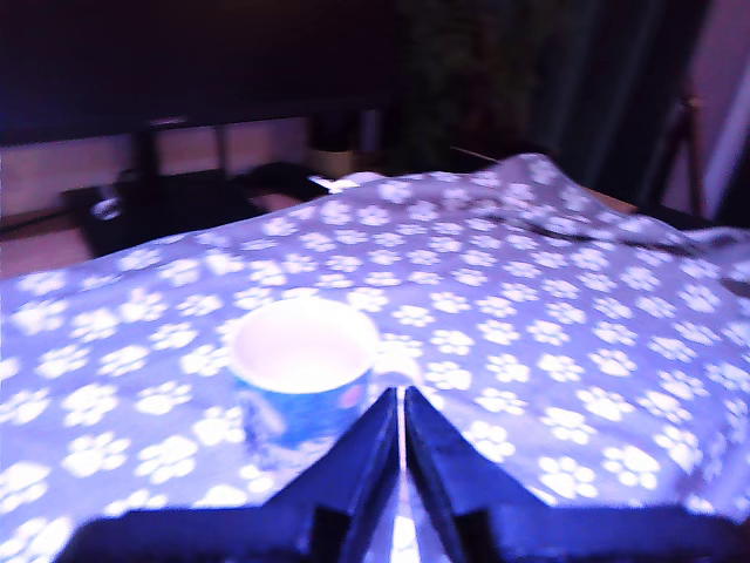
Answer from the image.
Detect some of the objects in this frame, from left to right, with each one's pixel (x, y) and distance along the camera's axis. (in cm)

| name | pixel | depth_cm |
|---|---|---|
| black monitor | [70, 69] | 45.0 |
| blue white cup | [301, 367] | 34.2 |
| green potted plant | [470, 76] | 70.0 |

